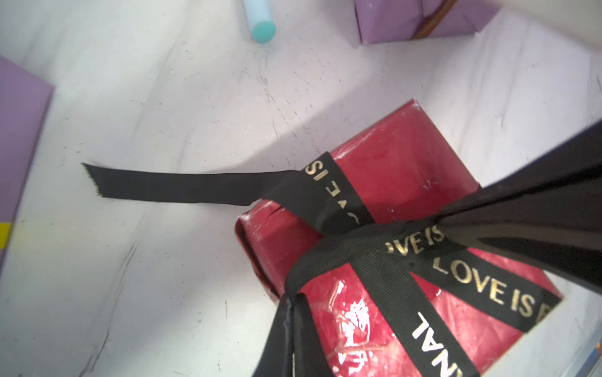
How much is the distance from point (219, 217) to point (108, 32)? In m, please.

0.213

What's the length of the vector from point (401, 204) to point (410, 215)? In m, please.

0.007

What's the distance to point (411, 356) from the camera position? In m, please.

0.105

